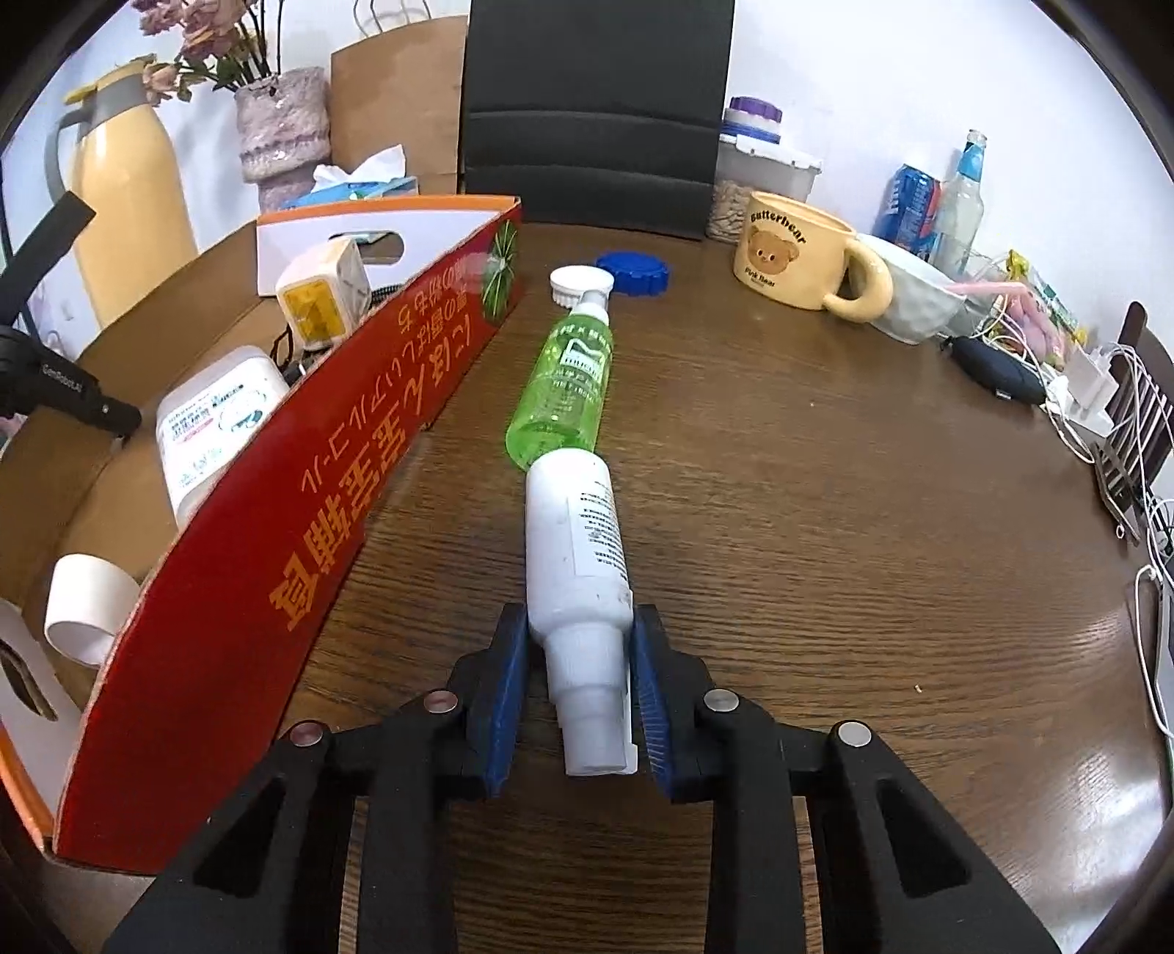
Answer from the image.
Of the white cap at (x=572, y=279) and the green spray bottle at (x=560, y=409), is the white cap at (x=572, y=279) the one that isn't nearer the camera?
Yes
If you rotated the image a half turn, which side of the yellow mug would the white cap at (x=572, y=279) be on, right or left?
Right
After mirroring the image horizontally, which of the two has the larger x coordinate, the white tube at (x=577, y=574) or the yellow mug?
The white tube
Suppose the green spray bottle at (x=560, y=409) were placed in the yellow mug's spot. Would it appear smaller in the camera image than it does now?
Yes
